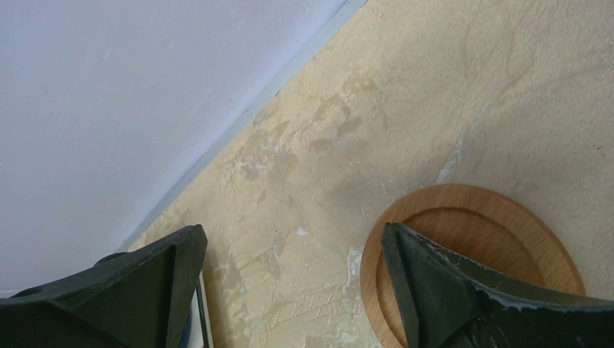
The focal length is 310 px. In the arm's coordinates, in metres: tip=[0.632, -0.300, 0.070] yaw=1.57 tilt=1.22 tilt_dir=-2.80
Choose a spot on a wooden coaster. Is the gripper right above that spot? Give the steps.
Wooden coaster: pixel (463, 215)
Where the gripper would land: (347, 234)
Offset right in the image ~ 0.065 m
Offset up in the image ~ 0.004 m
Image right, in the arm's axes = (cos(yaw), sin(yaw)) = (cos(1.57), sin(1.57)) = (0.001, 1.000)
Image up, in the arm's axes = (-sin(yaw), cos(yaw)) = (-1.000, 0.001)
Move = offset right * image right + offset up * image up = 0.065 * (0.001, 1.000) + 0.004 * (-1.000, 0.001) = (-0.004, 0.065) m
New position = tip + move = (0.632, -0.300) + (-0.004, 0.065) = (0.628, -0.235) m
Length of the move = sqrt((-0.004)**2 + 0.065**2) = 0.065 m
Lined up (within 0.02 m)? 0.065 >= 0.02, so no
